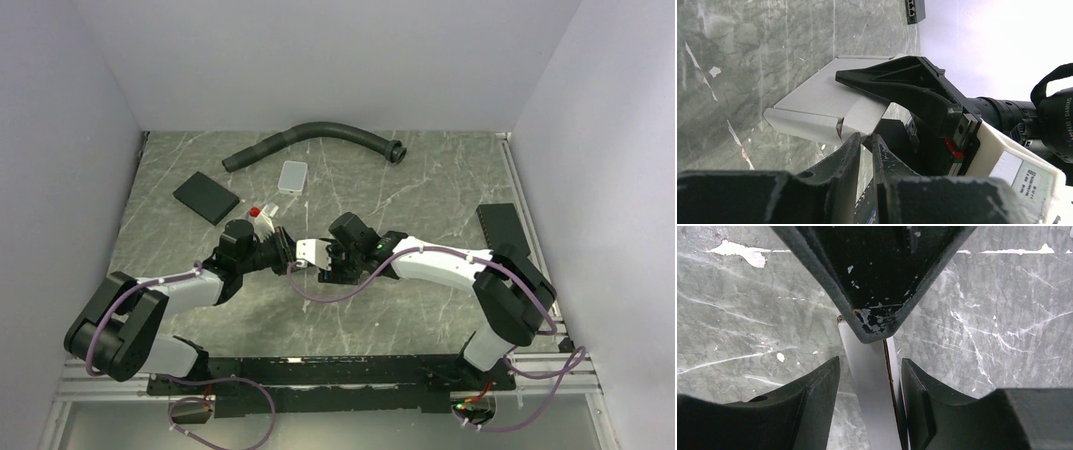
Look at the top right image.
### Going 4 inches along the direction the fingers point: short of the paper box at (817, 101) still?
Nope.

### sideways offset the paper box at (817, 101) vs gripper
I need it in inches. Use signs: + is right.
-1.9

